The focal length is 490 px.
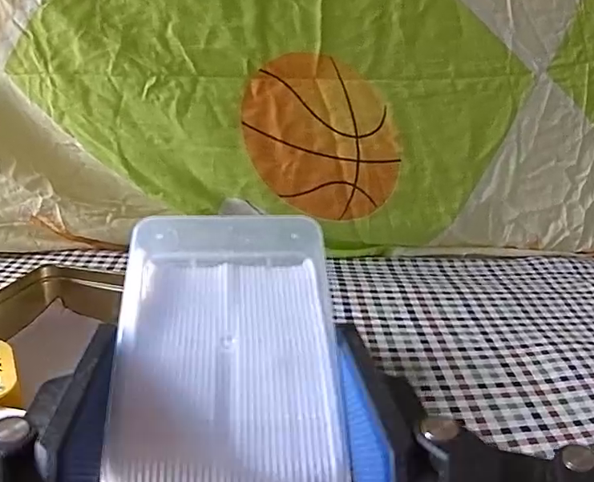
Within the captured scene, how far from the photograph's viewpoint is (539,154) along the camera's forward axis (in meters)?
0.487

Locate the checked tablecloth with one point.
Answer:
(519,351)

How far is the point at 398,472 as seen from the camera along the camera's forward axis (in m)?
0.074

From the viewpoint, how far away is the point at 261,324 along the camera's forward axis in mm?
115

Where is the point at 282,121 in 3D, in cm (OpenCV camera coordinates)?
(-1.2, -10.9, 43.9)

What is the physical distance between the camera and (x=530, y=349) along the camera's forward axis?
352 millimetres

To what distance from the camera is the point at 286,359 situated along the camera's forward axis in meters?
0.110

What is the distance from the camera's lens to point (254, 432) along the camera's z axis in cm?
9.8

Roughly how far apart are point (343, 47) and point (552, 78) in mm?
241

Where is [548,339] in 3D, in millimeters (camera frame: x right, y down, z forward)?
(211, 83, 364)

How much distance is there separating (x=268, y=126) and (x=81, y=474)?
393mm

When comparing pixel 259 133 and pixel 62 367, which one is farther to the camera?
pixel 259 133

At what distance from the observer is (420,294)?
44.4cm

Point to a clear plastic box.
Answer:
[228,368]

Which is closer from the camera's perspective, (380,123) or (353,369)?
(353,369)

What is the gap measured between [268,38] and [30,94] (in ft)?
0.776

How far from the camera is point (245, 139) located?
440mm

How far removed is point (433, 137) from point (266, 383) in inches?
16.03
